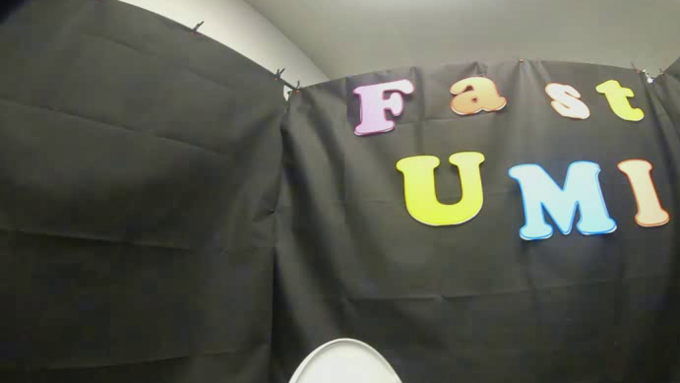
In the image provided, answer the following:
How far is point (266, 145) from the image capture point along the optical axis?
145.0cm

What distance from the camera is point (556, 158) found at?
1032 millimetres

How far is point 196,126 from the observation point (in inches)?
44.03

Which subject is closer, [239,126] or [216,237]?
[216,237]

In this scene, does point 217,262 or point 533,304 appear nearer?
point 533,304

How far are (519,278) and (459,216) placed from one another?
0.323 m

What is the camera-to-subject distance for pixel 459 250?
101.3cm

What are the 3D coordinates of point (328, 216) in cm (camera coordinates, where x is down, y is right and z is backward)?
(10.7, -4.6, -124.0)

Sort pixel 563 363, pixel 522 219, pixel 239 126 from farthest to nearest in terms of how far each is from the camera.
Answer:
pixel 239 126 → pixel 522 219 → pixel 563 363

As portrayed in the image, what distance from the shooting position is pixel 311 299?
3.643ft

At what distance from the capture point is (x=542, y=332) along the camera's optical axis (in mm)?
779

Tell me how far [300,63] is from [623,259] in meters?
2.819

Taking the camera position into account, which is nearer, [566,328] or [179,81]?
[566,328]

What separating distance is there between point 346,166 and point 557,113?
93.9cm

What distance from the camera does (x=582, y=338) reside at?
71.4cm

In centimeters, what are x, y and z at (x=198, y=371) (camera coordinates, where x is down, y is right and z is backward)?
(58.6, -45.6, -76.5)

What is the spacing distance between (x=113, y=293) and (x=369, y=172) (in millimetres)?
1016

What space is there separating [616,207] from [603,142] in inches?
13.11

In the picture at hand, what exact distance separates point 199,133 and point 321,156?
0.535 meters

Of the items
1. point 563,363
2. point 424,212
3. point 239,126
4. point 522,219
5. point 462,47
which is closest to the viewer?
point 563,363

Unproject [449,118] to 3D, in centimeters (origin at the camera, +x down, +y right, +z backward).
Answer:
(-37.2, 44.1, -128.5)

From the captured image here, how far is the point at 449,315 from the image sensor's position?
0.921 meters

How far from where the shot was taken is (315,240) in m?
1.221
